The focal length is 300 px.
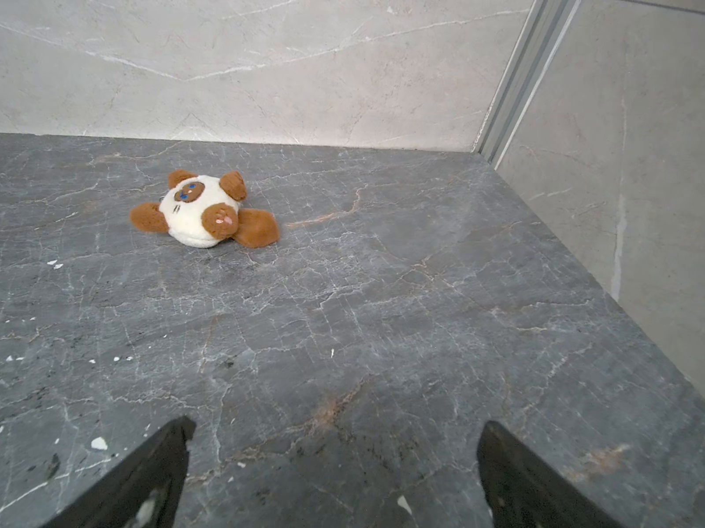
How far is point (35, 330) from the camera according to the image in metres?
0.180

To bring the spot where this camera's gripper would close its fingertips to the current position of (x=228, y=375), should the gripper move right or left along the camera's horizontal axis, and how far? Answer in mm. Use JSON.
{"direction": "left", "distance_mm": 71}

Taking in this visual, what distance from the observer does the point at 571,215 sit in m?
0.360

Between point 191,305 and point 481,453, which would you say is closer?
point 481,453

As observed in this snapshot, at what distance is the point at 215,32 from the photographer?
33.5cm

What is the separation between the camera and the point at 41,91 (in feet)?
1.084

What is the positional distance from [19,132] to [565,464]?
61.2 cm

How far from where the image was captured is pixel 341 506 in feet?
0.477

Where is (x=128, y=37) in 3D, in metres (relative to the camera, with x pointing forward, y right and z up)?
(0.323, -0.255, 0.243)

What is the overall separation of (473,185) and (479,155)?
89 millimetres

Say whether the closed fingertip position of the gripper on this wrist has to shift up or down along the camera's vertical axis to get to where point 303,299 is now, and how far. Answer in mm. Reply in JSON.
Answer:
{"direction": "up", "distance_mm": 24}

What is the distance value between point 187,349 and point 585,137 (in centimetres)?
43.6

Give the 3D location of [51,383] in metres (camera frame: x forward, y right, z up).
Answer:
(0.162, -0.173, -0.064)

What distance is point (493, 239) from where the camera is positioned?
31.0 centimetres

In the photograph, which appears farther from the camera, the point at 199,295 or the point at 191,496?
the point at 199,295

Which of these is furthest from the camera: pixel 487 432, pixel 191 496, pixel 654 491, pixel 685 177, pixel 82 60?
pixel 82 60

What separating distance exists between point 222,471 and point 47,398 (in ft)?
0.353

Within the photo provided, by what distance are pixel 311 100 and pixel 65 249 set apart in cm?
30.7

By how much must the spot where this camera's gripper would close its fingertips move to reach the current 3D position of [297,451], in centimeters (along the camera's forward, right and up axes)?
(6.3, -2.4, -4.4)

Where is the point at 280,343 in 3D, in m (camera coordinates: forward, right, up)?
(0.199, -0.049, -0.050)

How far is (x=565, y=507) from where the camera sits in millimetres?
63

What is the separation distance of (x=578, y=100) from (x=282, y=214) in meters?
0.353

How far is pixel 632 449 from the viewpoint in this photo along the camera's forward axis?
0.608ft

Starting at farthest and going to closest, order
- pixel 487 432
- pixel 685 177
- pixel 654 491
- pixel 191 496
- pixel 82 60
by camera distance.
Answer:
pixel 82 60 → pixel 685 177 → pixel 654 491 → pixel 191 496 → pixel 487 432

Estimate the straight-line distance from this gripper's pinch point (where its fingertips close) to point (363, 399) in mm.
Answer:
92

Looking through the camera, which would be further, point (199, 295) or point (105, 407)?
point (199, 295)

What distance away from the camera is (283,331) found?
0.672 ft
